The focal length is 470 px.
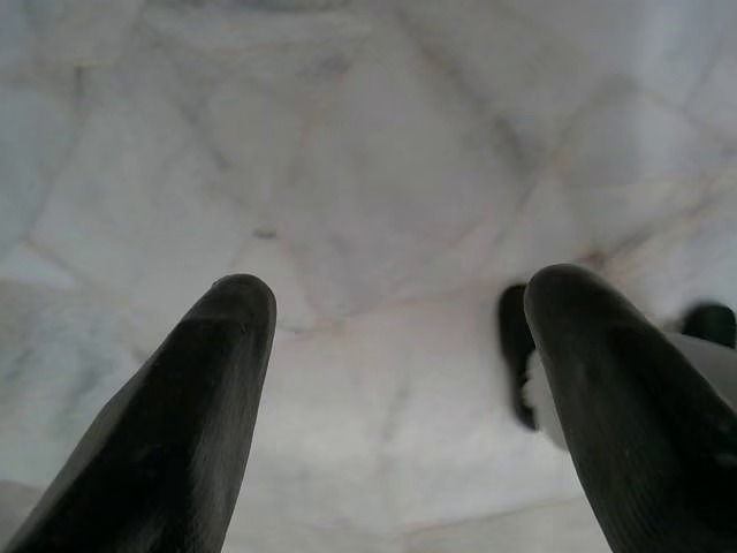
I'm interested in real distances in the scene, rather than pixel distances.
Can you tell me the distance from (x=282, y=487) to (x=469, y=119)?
59.1 cm

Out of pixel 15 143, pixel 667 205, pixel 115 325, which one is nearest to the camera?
pixel 667 205

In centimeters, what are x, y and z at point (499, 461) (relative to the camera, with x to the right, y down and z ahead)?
(17.5, 25.5, 64.7)

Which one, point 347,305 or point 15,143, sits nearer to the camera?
point 347,305

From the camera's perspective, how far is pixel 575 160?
63.1 centimetres

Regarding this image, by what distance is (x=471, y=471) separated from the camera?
0.652 meters

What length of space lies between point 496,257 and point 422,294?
0.114 metres

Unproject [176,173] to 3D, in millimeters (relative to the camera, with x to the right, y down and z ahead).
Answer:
(-293, -155, 698)

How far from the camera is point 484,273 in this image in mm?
643

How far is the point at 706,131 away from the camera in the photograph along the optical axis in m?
0.612

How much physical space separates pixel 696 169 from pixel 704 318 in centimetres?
19.6

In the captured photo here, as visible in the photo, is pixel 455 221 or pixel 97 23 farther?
pixel 97 23

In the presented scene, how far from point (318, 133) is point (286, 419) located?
41.4 cm

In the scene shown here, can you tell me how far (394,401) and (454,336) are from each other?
0.408 feet

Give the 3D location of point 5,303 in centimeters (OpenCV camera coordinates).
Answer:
(-60.7, 4.3, 76.8)

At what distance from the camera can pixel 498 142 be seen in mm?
640

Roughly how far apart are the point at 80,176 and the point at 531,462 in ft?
2.722

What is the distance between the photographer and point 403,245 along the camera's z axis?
653 millimetres

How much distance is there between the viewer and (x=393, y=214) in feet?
2.144

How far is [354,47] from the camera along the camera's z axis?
0.658 m

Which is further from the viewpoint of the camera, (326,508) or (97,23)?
(97,23)

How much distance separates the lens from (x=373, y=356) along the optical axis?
26.05 inches

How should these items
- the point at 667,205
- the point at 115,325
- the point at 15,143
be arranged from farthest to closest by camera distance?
the point at 15,143 → the point at 115,325 → the point at 667,205
